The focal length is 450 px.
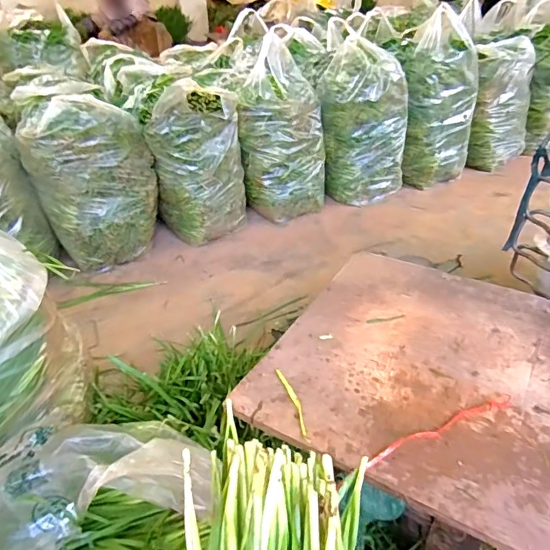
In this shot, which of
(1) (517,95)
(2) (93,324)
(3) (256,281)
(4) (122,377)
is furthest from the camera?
(1) (517,95)

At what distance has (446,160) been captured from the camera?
177.4 centimetres

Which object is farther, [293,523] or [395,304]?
[395,304]

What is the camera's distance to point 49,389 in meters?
0.676

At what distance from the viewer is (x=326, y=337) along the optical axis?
63.9 cm

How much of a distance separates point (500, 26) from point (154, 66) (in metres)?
1.606

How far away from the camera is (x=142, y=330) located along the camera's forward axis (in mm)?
1222

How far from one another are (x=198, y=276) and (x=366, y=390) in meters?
0.917

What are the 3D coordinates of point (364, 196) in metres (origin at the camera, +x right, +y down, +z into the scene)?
(0.350, -0.307, 1.742)

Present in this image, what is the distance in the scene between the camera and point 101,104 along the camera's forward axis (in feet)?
4.242

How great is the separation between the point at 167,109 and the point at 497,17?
169.2cm

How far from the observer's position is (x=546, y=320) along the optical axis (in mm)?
652

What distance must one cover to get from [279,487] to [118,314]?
1.133 meters

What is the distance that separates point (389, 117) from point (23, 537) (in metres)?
1.563

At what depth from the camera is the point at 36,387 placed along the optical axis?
24.37 inches

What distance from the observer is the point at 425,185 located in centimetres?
183.1

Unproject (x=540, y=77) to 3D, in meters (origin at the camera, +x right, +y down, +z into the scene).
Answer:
(1.092, -0.812, 1.845)

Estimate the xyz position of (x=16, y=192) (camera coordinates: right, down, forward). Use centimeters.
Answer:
(-74.3, -23.7, 128.7)

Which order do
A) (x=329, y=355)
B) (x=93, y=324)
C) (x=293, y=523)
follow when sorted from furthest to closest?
(x=93, y=324), (x=329, y=355), (x=293, y=523)

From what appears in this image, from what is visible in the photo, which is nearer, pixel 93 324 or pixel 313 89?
pixel 93 324

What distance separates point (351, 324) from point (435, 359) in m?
0.127

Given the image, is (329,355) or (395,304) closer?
(329,355)

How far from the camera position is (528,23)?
2289mm
